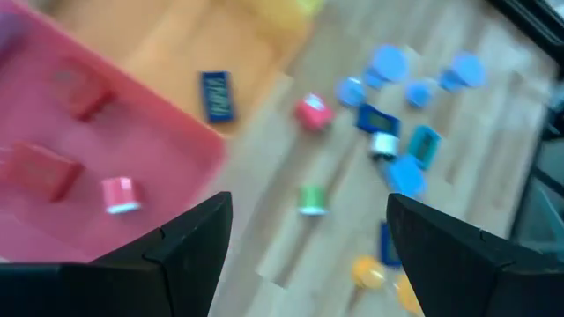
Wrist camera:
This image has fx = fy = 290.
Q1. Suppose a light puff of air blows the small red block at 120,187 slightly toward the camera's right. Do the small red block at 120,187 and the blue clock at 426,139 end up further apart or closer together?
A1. closer together

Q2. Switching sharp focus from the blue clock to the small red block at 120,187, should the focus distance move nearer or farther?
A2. nearer

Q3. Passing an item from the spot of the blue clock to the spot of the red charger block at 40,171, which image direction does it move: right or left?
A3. left

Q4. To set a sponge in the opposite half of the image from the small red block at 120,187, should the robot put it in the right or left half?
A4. right

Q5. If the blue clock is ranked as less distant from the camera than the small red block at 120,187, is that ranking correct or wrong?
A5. wrong

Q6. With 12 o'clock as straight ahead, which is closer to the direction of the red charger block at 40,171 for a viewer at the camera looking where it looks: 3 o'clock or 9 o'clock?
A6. 9 o'clock

